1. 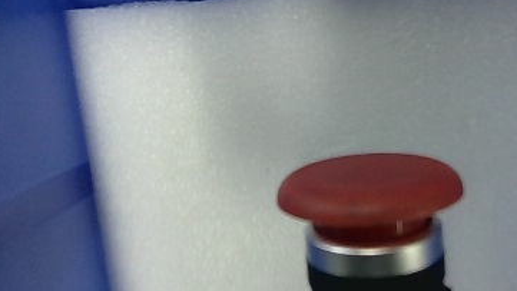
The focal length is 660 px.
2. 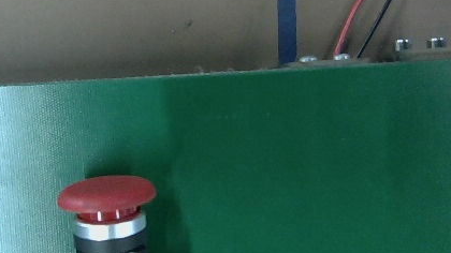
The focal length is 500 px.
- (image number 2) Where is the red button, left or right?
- Left
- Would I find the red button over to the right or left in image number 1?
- Right
